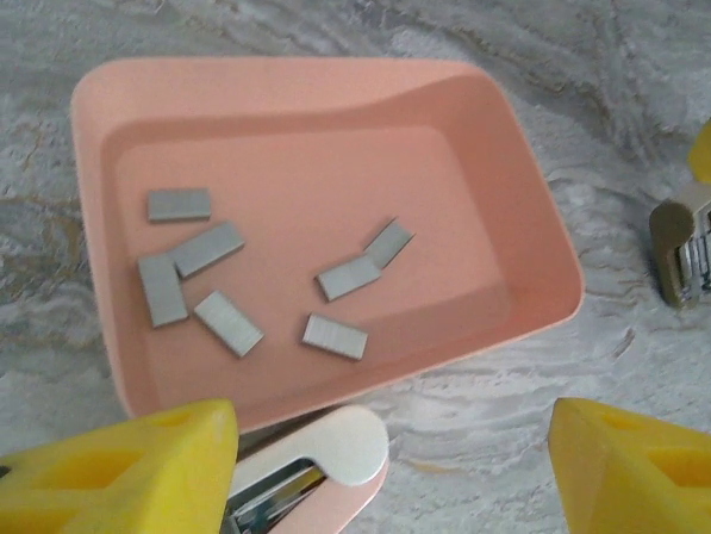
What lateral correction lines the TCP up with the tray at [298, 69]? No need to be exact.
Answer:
Probably 4 centimeters to the left.
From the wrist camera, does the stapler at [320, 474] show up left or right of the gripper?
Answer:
Pretty sure it's left.
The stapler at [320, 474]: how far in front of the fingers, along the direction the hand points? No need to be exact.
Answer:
Roughly 4 centimeters ahead of the tips.
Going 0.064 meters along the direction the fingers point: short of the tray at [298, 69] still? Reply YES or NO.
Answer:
YES
